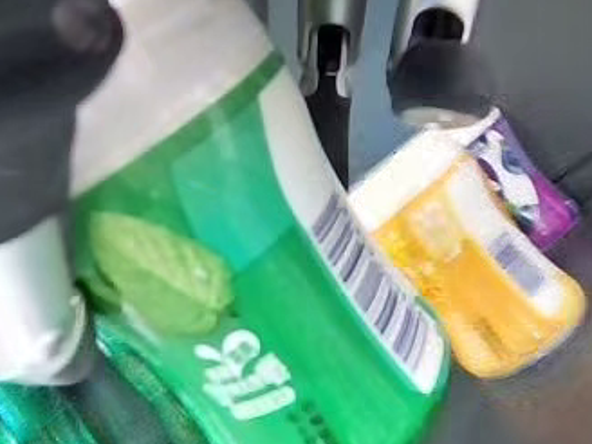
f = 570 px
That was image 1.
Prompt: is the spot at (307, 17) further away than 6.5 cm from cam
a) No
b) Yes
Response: b)

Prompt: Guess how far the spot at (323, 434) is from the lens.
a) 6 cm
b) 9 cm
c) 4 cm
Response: b)

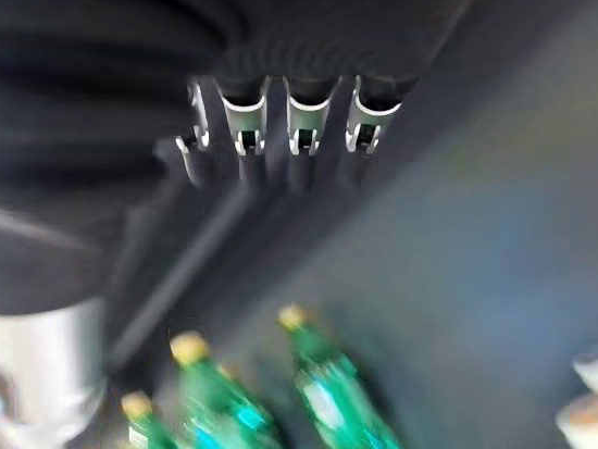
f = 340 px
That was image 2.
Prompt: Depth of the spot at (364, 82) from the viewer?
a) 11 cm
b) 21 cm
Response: a)

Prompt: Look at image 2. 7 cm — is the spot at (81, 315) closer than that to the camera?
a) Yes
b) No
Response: b)

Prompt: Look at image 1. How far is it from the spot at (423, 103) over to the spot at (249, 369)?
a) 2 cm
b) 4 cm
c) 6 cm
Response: c)

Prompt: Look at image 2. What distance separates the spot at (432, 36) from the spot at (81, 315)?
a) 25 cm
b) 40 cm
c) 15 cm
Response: c)

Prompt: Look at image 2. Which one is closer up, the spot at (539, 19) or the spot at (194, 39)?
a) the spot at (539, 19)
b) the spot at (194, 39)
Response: b)

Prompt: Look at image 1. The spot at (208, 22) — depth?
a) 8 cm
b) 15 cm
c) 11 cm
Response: a)

